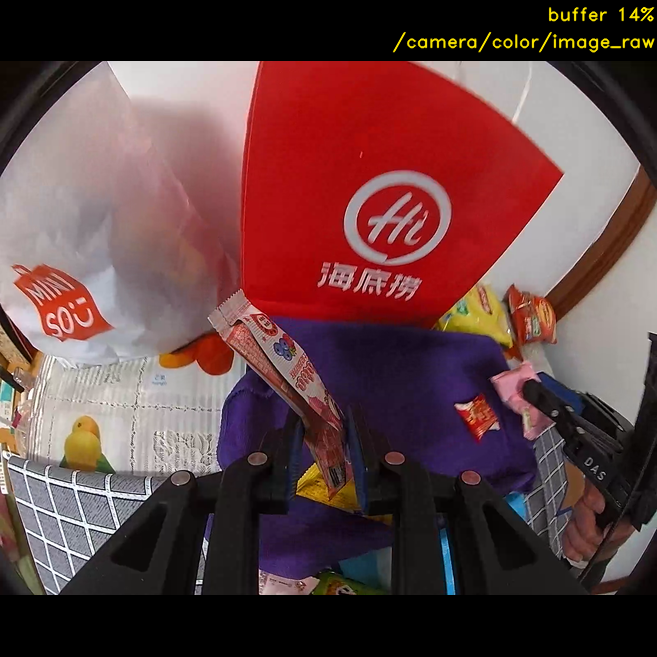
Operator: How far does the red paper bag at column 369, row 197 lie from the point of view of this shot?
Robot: 14.5 cm
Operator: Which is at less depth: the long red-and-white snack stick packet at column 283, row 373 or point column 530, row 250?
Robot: the long red-and-white snack stick packet at column 283, row 373
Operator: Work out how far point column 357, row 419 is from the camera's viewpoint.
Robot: 10.3 cm
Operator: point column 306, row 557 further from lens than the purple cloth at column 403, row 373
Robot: no
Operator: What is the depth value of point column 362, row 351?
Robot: 27.3 cm
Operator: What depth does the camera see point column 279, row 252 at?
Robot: 18.1 cm
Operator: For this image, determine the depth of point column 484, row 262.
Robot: 19.5 cm
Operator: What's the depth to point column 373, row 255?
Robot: 19.1 cm
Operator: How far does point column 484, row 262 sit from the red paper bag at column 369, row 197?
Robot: 13.3 cm
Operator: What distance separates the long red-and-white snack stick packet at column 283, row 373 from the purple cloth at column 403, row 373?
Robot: 20.8 cm
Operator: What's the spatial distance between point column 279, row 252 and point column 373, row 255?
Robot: 7.4 cm
